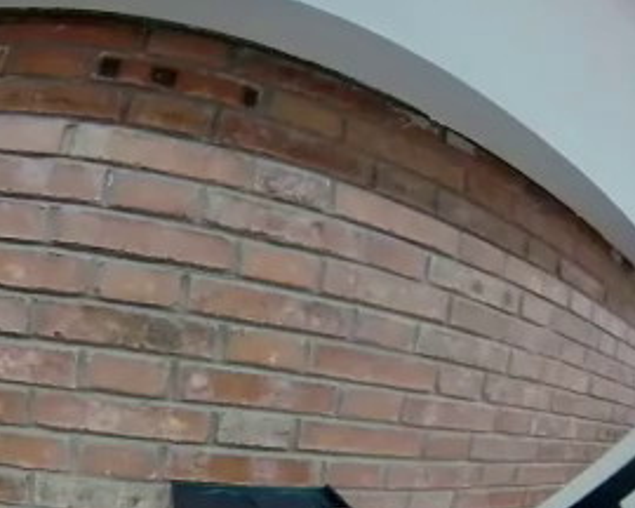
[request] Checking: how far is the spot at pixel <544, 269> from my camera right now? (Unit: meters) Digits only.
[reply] 0.725
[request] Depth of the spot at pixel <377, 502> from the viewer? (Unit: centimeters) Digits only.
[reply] 49.6
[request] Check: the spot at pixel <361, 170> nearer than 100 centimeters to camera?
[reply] Yes
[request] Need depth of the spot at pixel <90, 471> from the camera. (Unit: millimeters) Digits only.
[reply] 350
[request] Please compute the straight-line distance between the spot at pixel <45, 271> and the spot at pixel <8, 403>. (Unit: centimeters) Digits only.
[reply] 18.0
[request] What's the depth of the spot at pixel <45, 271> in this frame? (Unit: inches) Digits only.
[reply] 15.3
